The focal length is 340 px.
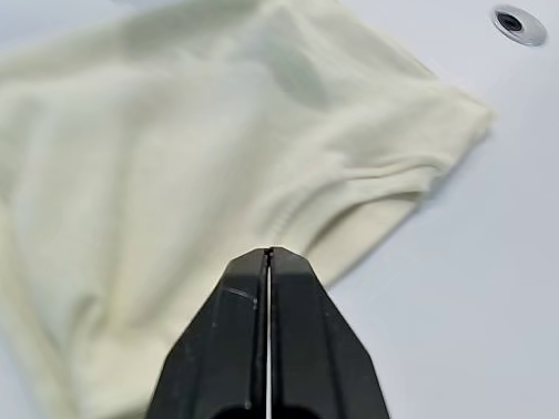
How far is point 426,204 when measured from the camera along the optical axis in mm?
214

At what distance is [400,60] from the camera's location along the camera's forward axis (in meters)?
0.264

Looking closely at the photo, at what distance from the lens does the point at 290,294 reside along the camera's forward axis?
0.235 ft

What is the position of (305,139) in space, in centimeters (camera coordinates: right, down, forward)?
(1.6, -4.3, 21.0)

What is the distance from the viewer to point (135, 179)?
0.568 ft

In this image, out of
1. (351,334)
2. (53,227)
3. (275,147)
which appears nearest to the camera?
(351,334)

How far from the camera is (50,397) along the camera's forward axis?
12.5cm

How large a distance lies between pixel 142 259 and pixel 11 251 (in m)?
0.058

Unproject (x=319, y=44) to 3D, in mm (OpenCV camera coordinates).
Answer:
(30, -121, 259)

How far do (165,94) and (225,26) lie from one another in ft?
0.270

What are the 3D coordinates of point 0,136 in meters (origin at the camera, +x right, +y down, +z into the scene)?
(-0.140, -0.036, 0.169)

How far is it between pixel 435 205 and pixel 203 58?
17.7 centimetres

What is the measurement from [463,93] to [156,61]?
0.218m

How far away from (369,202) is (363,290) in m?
0.054

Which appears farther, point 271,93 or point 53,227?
point 271,93

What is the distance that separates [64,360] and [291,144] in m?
0.156

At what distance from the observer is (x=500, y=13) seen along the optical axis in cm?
36.2

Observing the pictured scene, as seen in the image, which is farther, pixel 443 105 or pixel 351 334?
pixel 443 105

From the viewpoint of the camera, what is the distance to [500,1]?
1.232 ft

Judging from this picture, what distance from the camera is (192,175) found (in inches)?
7.01

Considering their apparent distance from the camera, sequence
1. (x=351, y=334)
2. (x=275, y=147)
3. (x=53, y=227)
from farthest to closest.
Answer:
(x=275, y=147) > (x=53, y=227) > (x=351, y=334)

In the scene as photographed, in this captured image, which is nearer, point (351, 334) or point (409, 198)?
point (351, 334)

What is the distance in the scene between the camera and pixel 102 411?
120 millimetres
